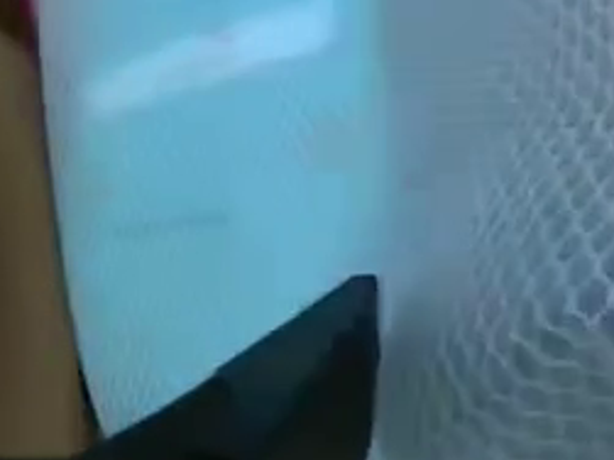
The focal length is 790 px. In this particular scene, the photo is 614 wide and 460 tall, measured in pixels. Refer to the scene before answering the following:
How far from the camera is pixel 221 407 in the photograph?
0.07 m

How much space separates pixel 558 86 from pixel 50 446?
0.16 m

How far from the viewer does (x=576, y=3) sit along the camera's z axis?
0.09 meters

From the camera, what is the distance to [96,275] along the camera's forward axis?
0.668 ft

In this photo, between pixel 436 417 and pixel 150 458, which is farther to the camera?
pixel 436 417

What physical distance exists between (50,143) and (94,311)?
0.05 m

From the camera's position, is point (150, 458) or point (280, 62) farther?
point (280, 62)

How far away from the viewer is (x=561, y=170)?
0.09 m

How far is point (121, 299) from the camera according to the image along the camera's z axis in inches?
7.69

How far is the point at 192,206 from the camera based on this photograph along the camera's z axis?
0.589 feet

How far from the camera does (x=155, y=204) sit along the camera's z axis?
188mm

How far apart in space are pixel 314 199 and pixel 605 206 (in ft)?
0.26

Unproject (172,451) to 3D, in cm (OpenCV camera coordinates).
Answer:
(-1.0, 1.7, 6.4)

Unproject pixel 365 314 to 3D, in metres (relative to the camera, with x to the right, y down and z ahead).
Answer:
(0.007, 0.010, 0.095)

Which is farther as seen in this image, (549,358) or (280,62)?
(280,62)

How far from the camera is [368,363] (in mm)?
96

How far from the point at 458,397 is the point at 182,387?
0.09m

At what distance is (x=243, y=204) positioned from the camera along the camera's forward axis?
0.551ft

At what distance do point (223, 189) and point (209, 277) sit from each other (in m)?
0.02

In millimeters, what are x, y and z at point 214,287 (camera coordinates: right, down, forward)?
(-19, 12, 172)

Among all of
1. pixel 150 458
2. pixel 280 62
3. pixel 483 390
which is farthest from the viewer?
pixel 280 62

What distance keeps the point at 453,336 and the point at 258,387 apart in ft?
0.10

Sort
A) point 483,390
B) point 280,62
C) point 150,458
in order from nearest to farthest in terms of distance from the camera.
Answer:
point 150,458, point 483,390, point 280,62
